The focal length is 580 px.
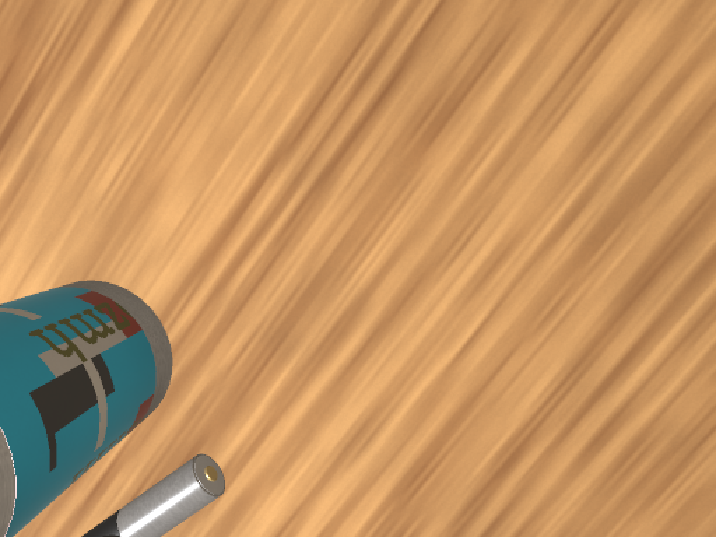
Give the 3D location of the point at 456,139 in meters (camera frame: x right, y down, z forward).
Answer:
(0.035, -0.046, 0.207)

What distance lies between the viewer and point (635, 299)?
8.25 inches

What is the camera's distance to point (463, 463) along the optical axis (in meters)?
0.225

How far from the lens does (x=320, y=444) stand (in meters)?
0.230

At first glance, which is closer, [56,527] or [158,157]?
[158,157]

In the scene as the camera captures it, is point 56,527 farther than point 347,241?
Yes

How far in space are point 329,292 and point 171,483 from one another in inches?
3.74

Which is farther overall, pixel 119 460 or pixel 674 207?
pixel 119 460

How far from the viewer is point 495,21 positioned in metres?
0.200

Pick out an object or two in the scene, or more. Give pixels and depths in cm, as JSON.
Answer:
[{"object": "battery", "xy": [167, 501], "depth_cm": 22.0}]

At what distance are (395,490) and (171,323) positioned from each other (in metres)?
0.110

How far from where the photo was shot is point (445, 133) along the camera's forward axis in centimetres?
20.7

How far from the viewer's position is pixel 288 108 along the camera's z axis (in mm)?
211

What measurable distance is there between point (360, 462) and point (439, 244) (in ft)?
0.302

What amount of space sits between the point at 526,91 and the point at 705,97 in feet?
0.196

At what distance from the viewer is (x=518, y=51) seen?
0.201 metres

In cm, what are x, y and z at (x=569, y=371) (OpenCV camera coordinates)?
(7.9, 3.8, 21.6)

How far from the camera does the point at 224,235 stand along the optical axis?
22.1 centimetres
